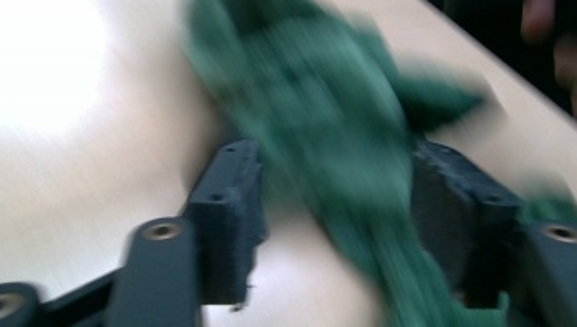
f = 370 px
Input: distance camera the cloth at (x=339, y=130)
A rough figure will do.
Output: 8 in
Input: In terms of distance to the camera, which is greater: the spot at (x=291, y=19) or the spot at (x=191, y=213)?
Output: The spot at (x=291, y=19)
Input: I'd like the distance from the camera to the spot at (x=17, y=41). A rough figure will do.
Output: 7 in
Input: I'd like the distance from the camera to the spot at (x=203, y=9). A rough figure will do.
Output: 9 in
